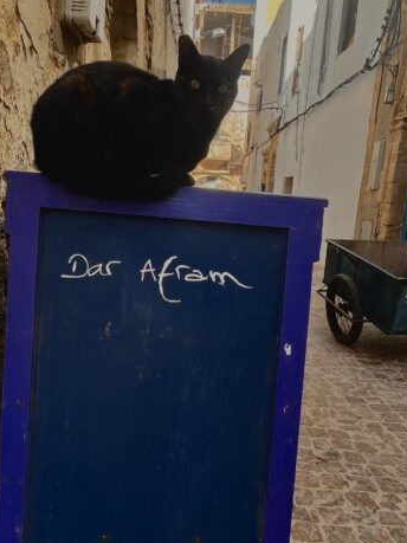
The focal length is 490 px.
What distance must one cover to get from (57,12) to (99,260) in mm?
1652

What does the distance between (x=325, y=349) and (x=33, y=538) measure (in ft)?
16.7

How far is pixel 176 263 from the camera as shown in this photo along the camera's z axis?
4.26ft

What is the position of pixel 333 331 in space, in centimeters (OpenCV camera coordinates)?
(163, 81, 637)

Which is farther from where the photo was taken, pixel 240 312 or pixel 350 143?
pixel 350 143

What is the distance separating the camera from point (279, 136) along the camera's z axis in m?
20.4

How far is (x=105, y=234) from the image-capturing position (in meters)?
1.28

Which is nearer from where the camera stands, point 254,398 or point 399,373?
point 254,398

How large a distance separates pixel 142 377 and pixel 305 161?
49.8ft

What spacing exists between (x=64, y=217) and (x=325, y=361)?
474 cm

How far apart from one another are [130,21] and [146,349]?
555cm

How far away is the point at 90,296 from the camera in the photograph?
50.4 inches

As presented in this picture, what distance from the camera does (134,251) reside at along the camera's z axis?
4.22ft

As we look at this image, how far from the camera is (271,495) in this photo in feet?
4.33

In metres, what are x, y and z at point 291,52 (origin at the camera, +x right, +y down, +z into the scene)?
(3.07, -7.69, 19.14)

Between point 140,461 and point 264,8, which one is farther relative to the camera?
point 264,8

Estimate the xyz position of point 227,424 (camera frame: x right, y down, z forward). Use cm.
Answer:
(6, 43, 132)

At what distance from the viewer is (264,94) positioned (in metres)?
26.0

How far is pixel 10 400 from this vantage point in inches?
48.6

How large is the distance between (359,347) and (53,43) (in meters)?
5.01

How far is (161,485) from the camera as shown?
1.32 metres

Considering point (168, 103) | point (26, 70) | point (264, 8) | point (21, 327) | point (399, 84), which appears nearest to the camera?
point (21, 327)

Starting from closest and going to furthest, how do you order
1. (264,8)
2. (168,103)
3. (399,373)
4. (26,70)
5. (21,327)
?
(21,327) < (168,103) < (26,70) < (399,373) < (264,8)
